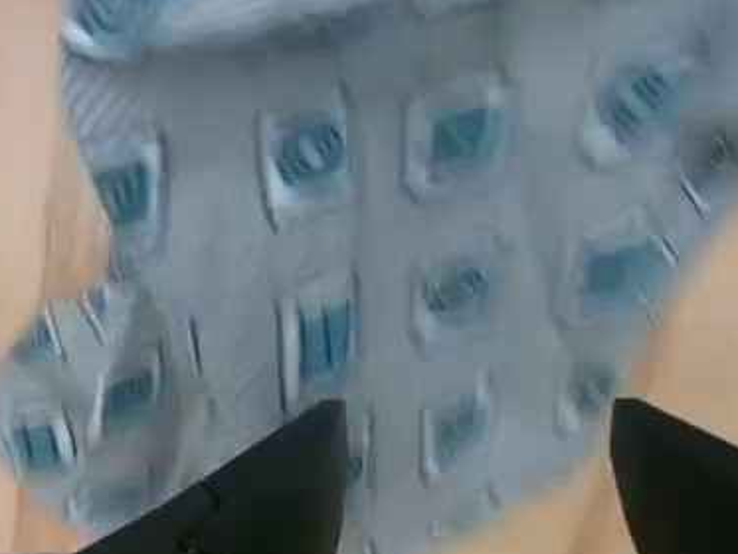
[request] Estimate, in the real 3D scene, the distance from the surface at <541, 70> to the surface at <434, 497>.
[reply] Straight line: 11 cm.
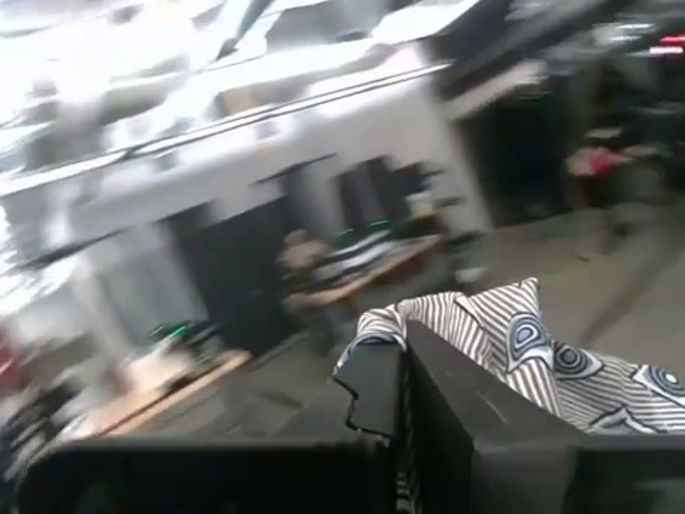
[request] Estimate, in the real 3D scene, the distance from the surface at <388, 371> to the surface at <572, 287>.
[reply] Straight line: 438 cm.
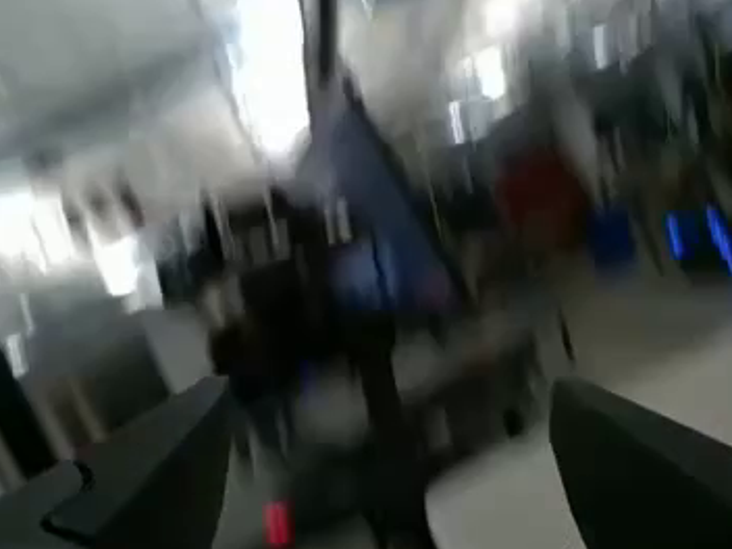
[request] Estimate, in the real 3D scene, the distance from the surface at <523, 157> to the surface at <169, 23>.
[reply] Straight line: 247 cm.
